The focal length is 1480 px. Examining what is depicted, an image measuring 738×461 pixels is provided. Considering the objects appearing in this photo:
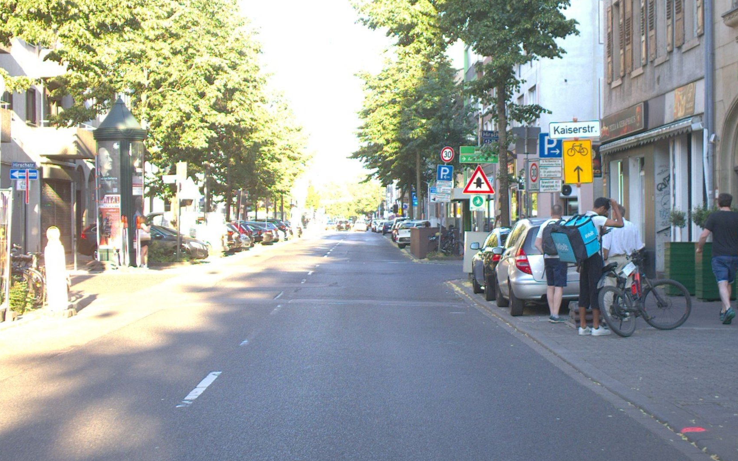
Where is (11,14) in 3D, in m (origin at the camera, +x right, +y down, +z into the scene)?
(-6.52, -3.93, 27.00)

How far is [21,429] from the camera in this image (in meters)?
10.8

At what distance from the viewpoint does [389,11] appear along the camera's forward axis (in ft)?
107

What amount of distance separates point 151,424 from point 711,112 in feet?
67.3

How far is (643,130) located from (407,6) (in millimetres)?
7577

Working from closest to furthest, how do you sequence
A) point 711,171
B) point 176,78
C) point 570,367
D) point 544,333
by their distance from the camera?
point 570,367
point 544,333
point 711,171
point 176,78

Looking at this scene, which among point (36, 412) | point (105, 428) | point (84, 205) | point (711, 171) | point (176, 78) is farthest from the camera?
point (84, 205)

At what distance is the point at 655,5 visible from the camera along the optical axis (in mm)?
36653

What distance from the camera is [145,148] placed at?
47.1 m

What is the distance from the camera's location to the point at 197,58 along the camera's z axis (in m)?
49.7

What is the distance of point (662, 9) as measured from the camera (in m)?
34.7

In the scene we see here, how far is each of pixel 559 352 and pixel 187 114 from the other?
32.1 m

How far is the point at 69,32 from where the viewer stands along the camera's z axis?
24994mm

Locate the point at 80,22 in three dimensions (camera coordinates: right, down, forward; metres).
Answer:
(-4.77, -3.42, 24.48)

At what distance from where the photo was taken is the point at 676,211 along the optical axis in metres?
34.0

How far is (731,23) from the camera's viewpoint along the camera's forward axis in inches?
1119

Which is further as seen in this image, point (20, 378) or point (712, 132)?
point (712, 132)

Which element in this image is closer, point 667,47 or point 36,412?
point 36,412

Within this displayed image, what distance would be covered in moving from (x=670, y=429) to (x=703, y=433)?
1.70 ft

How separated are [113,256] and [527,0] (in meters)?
16.7

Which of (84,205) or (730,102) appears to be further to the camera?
(84,205)

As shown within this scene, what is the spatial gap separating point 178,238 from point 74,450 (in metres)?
42.8

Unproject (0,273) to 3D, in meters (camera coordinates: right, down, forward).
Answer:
(-5.64, 0.66, 22.59)
